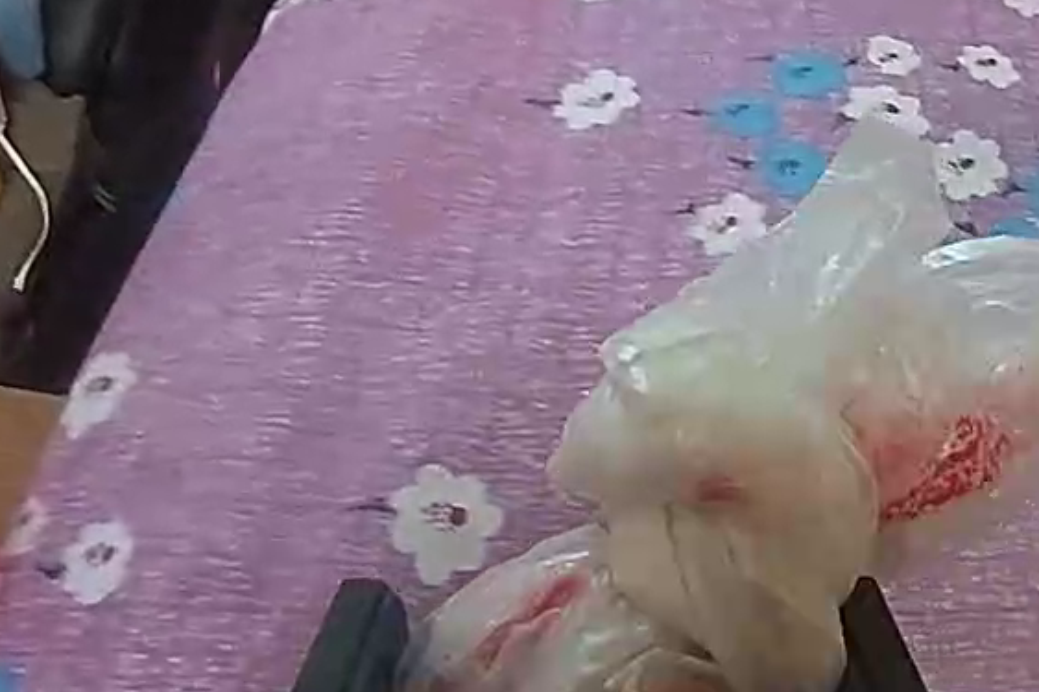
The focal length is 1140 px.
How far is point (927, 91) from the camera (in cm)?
31.5
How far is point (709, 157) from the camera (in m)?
0.296
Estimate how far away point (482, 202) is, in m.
0.282
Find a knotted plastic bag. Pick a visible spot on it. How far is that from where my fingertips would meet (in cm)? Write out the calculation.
Where the fingertips would meet: at (609, 612), depth ~ 13.1 cm
Knotted plastic bag: at (827, 406), depth ~ 10.7 cm
Ahead = object depth - fingertip depth = 10.7 - 13.1 = -2.4 cm
Right of the fingertips ~ 2.1 cm
Down from the fingertips ~ -2.6 cm
Straight-line distance = sqrt(ahead**2 + right**2 + down**2) = sqrt((-2.4)**2 + 2.1**2 + (-2.6)**2) = 4.1 cm
